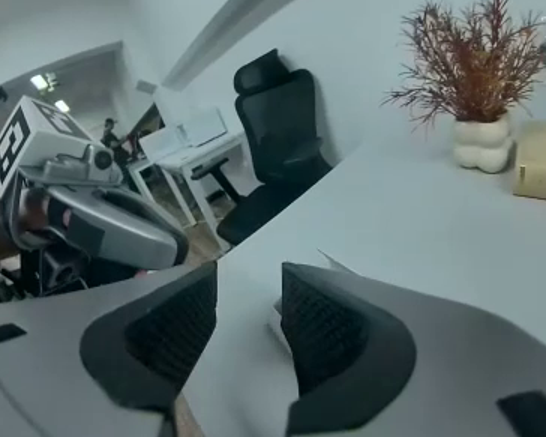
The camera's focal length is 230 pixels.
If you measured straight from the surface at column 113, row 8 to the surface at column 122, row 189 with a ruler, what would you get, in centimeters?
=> 295.5 cm
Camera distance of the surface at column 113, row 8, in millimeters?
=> 1391 mm
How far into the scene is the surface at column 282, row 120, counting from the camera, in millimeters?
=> 1121 mm
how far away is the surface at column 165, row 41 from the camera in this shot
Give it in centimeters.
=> 136.6 cm
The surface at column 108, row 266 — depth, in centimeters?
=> 14.1 cm
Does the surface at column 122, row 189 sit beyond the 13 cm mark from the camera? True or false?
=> true
